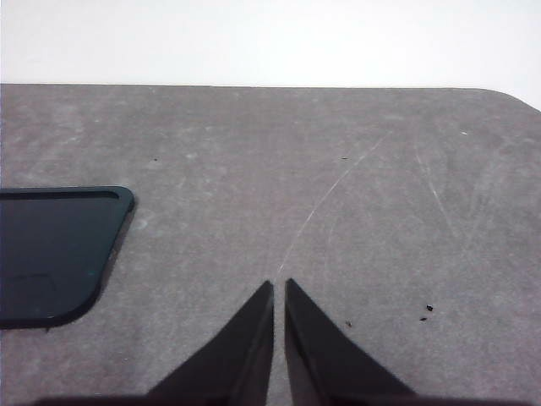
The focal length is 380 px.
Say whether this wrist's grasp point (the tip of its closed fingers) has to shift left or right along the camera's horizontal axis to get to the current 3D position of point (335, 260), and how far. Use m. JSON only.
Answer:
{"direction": "right", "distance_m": 0.047}

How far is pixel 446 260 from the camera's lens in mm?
318

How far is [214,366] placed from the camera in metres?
0.075

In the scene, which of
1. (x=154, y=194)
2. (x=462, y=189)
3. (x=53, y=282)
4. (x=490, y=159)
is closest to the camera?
(x=53, y=282)

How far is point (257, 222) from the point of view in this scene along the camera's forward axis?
35.2 cm

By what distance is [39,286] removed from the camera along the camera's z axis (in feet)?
0.890

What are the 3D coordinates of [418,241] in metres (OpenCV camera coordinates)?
(0.125, 0.035, 0.337)

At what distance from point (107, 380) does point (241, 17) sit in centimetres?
57.8

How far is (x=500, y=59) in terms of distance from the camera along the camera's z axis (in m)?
0.695

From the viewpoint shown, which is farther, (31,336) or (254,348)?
(31,336)

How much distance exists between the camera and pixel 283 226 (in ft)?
1.145

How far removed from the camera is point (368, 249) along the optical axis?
0.326 meters

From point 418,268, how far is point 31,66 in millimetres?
688

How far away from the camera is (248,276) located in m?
0.294

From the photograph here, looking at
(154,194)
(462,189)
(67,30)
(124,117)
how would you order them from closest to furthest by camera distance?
1. (154,194)
2. (462,189)
3. (124,117)
4. (67,30)

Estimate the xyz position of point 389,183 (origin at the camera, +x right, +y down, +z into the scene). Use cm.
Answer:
(12.4, -2.0, 42.1)

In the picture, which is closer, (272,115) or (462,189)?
(462,189)

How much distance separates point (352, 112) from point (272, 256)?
36.6 cm

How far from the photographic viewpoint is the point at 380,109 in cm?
62.1

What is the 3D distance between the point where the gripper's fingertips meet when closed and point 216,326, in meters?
0.147

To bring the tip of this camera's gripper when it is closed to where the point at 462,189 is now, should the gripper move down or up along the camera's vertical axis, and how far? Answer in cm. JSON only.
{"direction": "up", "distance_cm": 4.3}

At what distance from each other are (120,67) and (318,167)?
1.403 ft

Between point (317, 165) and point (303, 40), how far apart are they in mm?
310

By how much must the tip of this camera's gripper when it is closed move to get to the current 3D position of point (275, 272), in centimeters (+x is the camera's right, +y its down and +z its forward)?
(-0.3, 2.6, 17.4)

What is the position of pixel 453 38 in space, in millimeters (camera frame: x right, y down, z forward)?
(308, -286, 669)

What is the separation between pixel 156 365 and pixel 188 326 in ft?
0.103

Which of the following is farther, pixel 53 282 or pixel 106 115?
pixel 106 115
